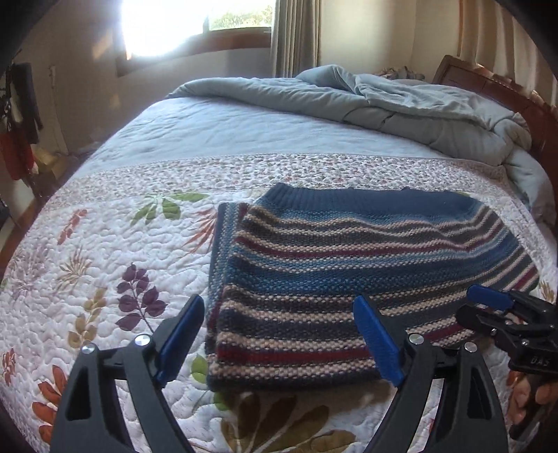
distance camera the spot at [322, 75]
81.8 centimetres.
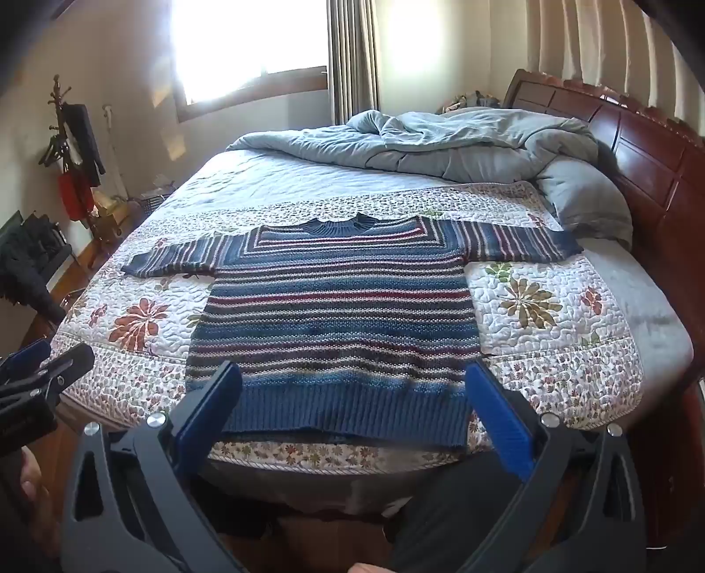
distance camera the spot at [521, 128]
75.8 centimetres.
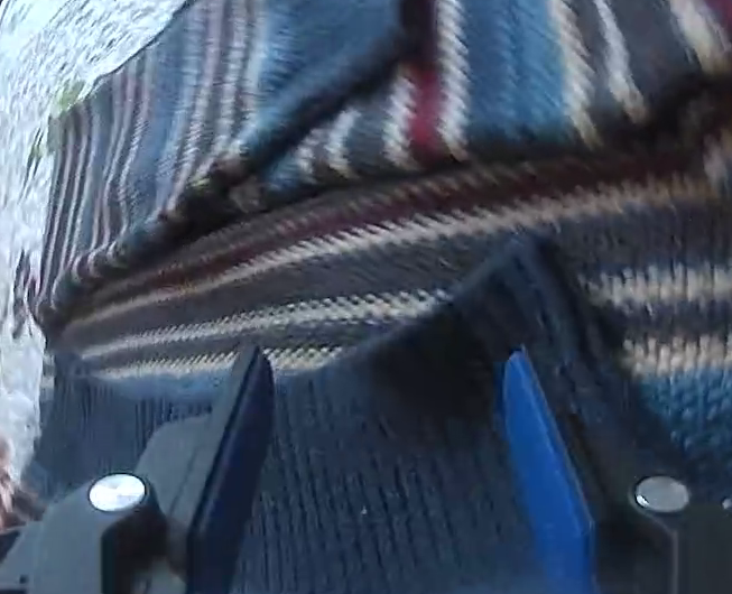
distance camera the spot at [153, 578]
7.5 centimetres.
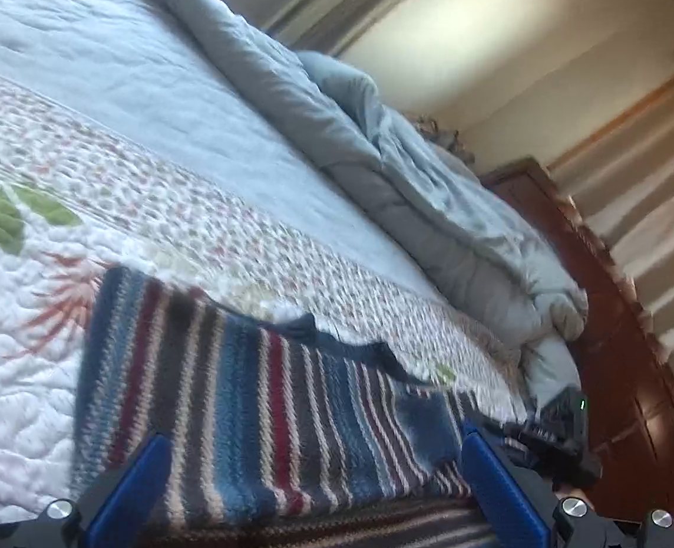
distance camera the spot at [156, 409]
17.8 centimetres.
